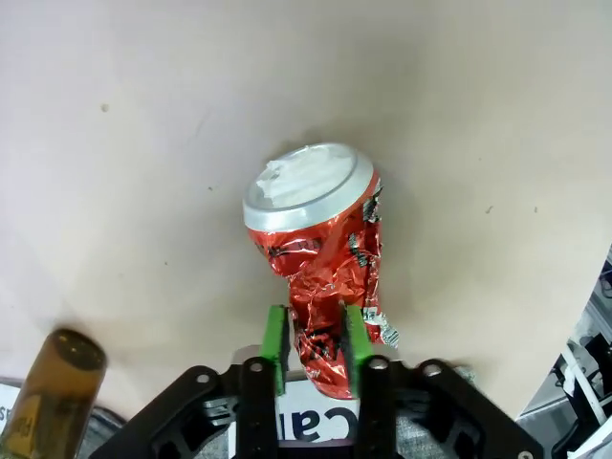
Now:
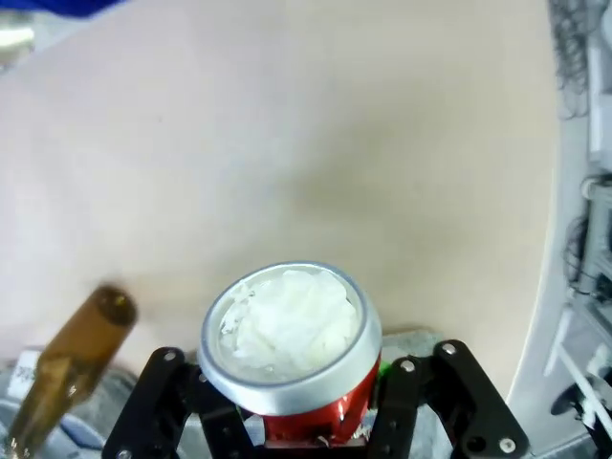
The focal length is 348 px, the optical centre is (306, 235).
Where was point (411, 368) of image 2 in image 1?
on the gripper
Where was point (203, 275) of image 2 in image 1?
[185, 323]
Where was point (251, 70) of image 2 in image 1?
[252, 32]
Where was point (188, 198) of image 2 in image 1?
[156, 231]
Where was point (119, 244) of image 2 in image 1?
[69, 285]
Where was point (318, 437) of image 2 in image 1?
on the gripper
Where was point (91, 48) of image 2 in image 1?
[1, 13]
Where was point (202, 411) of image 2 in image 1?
on the gripper
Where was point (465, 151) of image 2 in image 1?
[548, 172]
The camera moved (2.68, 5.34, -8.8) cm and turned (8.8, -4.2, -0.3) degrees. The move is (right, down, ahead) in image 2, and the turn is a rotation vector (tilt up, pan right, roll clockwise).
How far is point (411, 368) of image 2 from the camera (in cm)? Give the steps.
Same point in image 1: it moves with the camera, so can't triangulate
Depth ≈ 10.1 cm
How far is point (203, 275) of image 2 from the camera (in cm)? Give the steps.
Same point in image 1: (185, 323)
Lens distortion: too large to triangulate
Depth ≈ 29.2 cm
